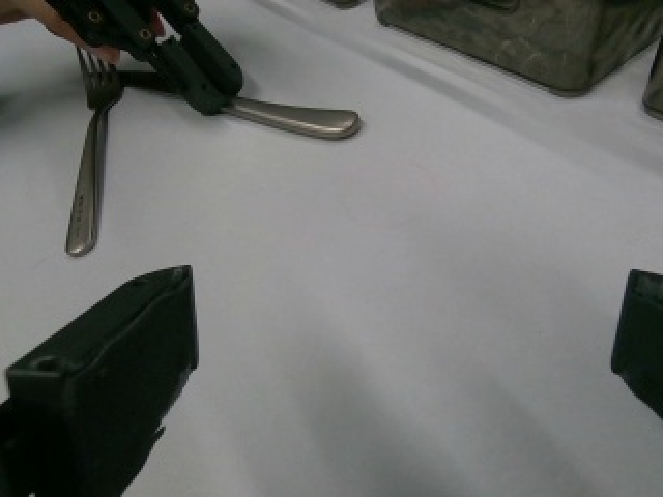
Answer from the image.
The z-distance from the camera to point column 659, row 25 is 0.202 meters.
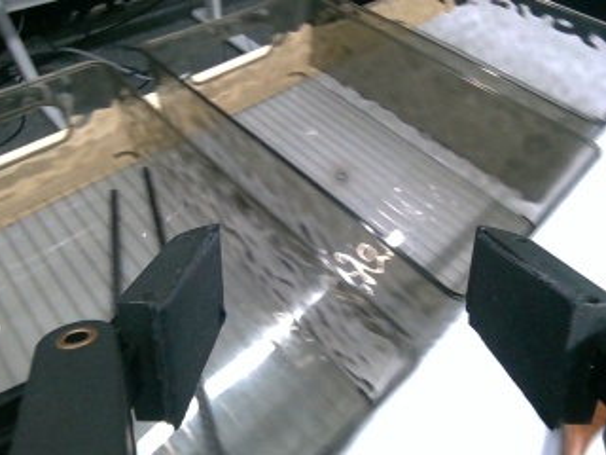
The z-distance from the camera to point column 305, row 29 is 0.365 meters.
